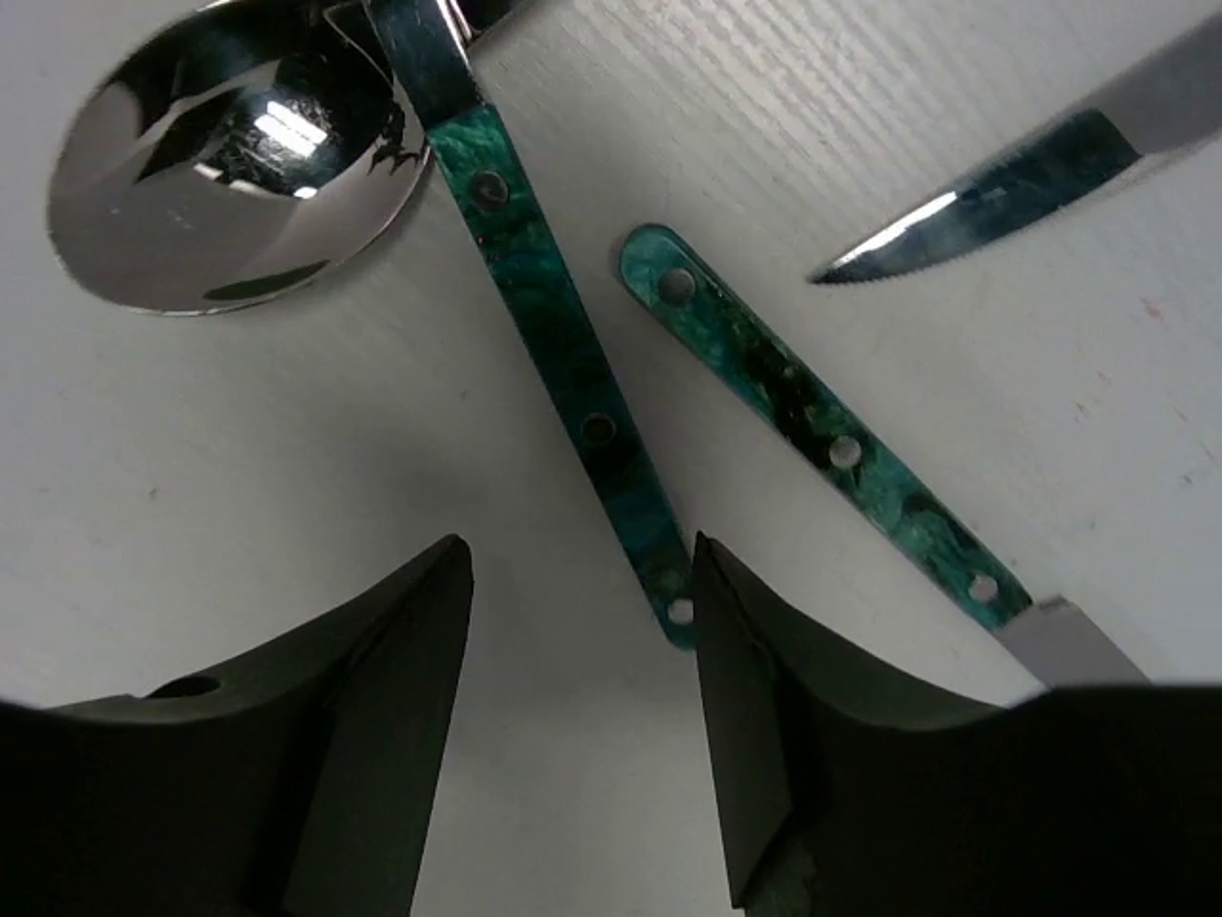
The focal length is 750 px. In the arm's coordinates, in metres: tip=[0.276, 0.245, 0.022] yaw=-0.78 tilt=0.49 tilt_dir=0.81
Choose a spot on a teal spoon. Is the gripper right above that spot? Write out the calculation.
Teal spoon: at (526, 287)
Where the gripper would land: (582, 524)
Error right in the picture ≈ -0.009 m
Error up in the picture ≈ 0.052 m
Picture right, in the arm's axes = (cos(yaw), sin(yaw)) = (cos(-0.78), sin(-0.78)) = (0.711, -0.703)
Picture up, in the arm's axes = (-sin(yaw), cos(yaw)) = (0.703, 0.711)
Move = error right × picture right + error up × picture up = -0.009 × (0.711, -0.703) + 0.052 × (0.703, 0.711) = (0.030, 0.043) m
New position = tip + move = (0.276, 0.245) + (0.030, 0.043) = (0.306, 0.288) m
Length of the move = √(0.030² + 0.043²) = 0.052 m
Lined up (within 0.02 m)? 0.052 ≥ 0.02, so no
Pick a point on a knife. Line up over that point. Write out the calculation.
Knife: at (1012, 172)
Where the gripper would land: (582, 524)
Error right in the picture ≈ 0.077 m
Error up in the picture ≈ 0.072 m
Picture right, in the arm's axes = (cos(yaw), sin(yaw)) = (cos(-0.78), sin(-0.78)) = (0.711, -0.703)
Picture up, in the arm's axes = (-sin(yaw), cos(yaw)) = (0.703, 0.711)
Move = error right × picture right + error up × picture up = 0.077 × (0.711, -0.703) + 0.072 × (0.703, 0.711) = (0.105, -0.003) m
New position = tip + move = (0.276, 0.245) + (0.105, -0.003) = (0.381, 0.242) m
Length of the move = √(0.105² + (-0.003)²) = 0.105 m
Already lined up (within 0.02 m)? 0.105 ≥ 0.02, so no
